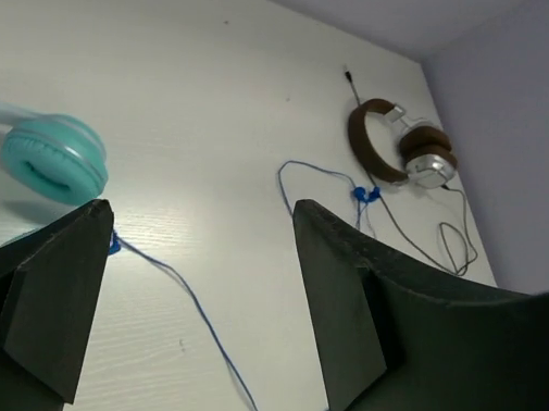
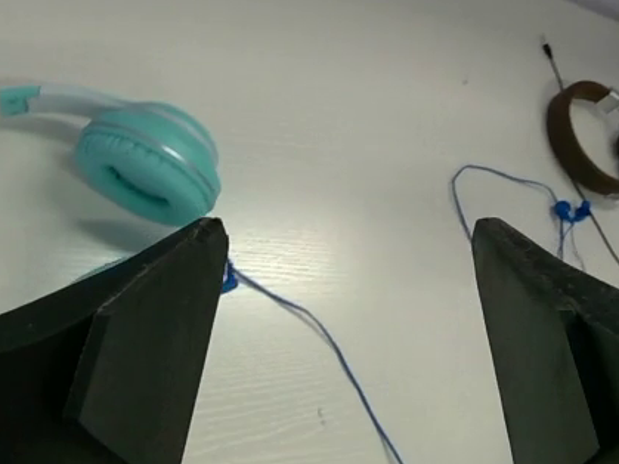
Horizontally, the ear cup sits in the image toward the left.
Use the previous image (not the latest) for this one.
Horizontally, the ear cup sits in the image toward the left.
